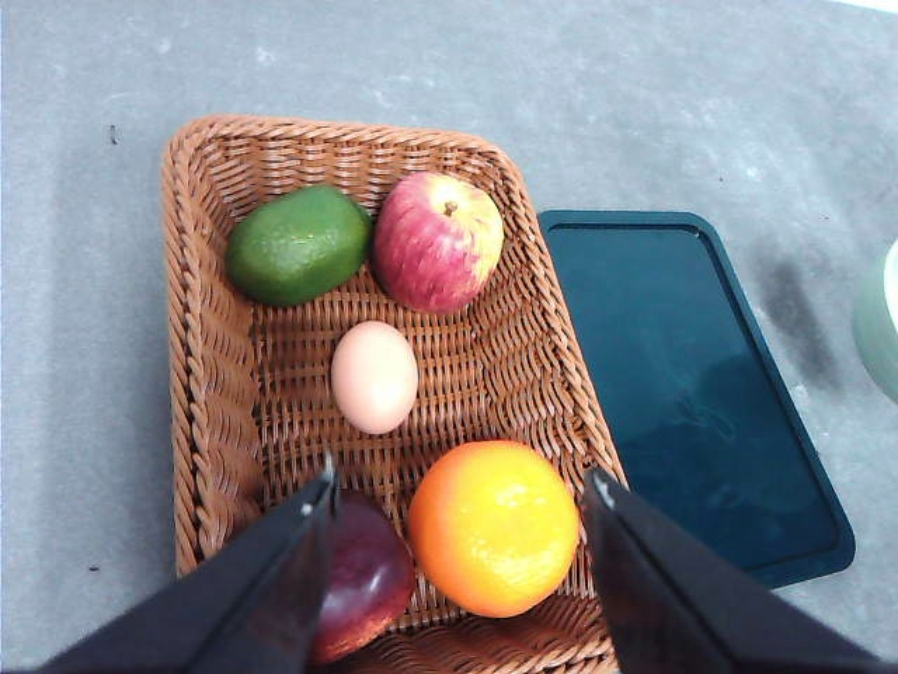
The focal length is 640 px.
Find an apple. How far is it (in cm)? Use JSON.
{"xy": [438, 232], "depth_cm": 32.7}
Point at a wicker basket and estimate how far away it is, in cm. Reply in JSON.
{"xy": [257, 421], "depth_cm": 32.5}
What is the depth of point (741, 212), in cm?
54.3
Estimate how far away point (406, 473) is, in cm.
33.5
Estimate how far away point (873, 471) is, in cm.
45.1
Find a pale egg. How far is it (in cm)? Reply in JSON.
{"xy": [372, 365], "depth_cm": 31.6}
